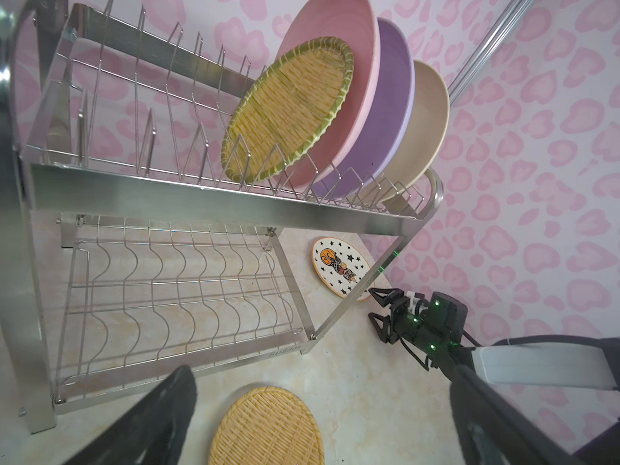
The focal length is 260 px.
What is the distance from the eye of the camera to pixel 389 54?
0.906ft

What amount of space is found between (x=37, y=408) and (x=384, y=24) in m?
0.53

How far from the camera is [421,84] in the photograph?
33.5 cm

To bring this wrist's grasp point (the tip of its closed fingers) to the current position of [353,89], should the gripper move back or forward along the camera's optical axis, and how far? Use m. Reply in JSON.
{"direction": "forward", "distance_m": 0.141}

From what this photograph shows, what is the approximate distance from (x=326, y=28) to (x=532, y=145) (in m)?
0.65

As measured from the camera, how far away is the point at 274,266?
2.179 ft

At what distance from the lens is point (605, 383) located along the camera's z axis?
1.010ft

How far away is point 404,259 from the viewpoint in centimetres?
90.5

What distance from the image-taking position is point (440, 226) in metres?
0.81

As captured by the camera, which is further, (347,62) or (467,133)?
(467,133)

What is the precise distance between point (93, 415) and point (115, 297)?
6.45 inches

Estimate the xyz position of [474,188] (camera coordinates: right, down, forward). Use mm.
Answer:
(478, -121, 734)

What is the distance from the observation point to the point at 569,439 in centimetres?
56.9

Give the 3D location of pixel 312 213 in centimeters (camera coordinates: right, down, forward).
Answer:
(0.2, -1.6, 23.2)

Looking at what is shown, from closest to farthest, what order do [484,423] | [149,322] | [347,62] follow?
[484,423] < [347,62] < [149,322]

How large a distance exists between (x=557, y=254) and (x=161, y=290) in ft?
2.86

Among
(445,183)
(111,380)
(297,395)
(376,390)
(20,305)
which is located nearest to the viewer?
(20,305)

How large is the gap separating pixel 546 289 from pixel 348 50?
0.71 m

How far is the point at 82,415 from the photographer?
13.41 inches

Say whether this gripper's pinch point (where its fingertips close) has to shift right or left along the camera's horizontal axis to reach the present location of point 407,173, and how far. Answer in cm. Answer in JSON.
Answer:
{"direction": "right", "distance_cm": 12.1}

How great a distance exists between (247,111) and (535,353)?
52.8 cm

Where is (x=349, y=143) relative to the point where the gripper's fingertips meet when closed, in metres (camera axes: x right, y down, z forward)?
(0.032, -0.125, 0.138)

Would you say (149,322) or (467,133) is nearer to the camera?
(149,322)

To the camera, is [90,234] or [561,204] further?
[561,204]

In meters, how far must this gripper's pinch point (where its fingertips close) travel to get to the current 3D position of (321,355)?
0.50

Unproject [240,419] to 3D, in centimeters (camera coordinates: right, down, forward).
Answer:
(-10.4, 26.6, 40.0)

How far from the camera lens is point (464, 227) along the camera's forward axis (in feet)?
2.48
